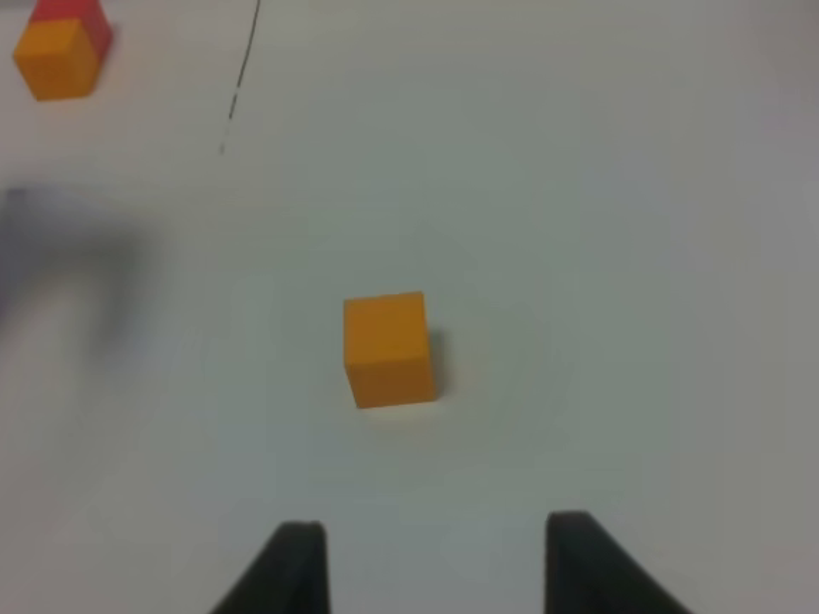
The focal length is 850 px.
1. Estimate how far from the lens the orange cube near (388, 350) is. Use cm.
approximately 39.0 centimeters
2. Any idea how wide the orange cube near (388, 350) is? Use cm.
approximately 4.0 centimeters
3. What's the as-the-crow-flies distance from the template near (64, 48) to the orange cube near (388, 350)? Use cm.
approximately 36.3 centimeters
